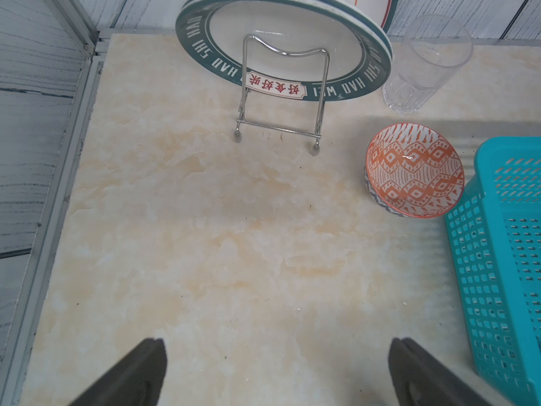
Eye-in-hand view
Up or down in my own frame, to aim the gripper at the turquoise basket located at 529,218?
In the gripper's frame, pointing straight at the turquoise basket located at 529,218 requires the gripper to move down.
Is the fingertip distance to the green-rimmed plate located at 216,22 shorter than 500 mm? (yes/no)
yes
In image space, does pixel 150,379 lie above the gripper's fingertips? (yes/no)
No.
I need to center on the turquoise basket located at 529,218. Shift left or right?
Right.
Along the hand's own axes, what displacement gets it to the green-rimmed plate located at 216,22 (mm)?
Move 47 mm left, 127 mm up and 197 mm forward.
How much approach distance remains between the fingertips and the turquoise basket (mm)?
224 mm forward.
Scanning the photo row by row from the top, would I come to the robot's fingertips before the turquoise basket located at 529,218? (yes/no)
No.
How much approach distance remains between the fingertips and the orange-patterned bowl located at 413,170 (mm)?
252 mm forward.
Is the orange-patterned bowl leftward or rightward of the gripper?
Right, as far as I can tell.
